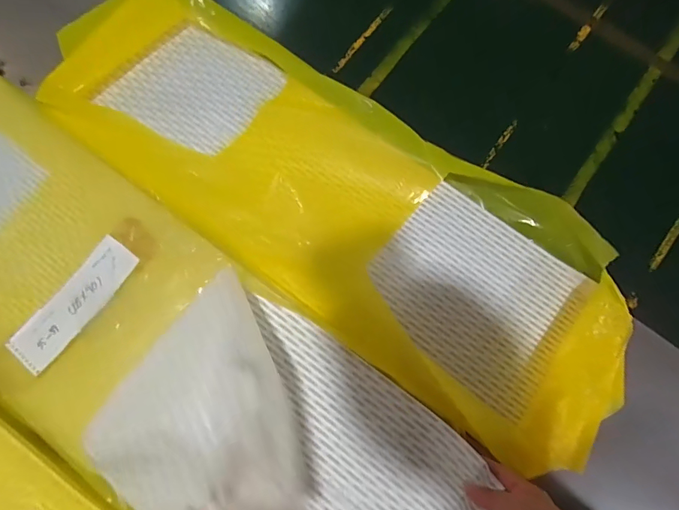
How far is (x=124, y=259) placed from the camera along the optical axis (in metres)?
0.545

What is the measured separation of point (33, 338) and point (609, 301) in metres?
0.719

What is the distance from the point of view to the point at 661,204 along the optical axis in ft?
2.295

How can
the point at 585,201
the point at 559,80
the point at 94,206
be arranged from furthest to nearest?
1. the point at 585,201
2. the point at 559,80
3. the point at 94,206

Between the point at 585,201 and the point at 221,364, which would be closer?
the point at 221,364

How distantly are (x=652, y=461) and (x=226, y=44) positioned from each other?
845mm

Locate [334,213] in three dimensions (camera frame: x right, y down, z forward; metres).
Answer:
(-0.006, -0.056, 0.575)

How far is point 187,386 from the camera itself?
1.685ft

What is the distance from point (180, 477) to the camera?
0.490 meters

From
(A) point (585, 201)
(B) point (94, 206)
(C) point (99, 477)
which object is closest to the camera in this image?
(C) point (99, 477)

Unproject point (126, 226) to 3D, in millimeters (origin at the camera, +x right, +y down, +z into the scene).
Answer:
(-278, -38, 558)

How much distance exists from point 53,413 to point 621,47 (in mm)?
980

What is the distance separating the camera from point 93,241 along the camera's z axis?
558mm

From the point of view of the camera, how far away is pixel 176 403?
510 mm

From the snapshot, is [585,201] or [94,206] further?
[585,201]

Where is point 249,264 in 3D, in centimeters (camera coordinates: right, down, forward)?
(-11.7, 1.2, 55.3)

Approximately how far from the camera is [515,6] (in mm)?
716

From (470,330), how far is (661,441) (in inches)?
12.07

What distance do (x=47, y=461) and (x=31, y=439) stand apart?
0.032 m

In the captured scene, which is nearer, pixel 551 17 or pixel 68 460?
pixel 68 460

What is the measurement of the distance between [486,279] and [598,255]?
13.8cm

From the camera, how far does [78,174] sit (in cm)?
57.5

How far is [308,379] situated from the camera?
532mm
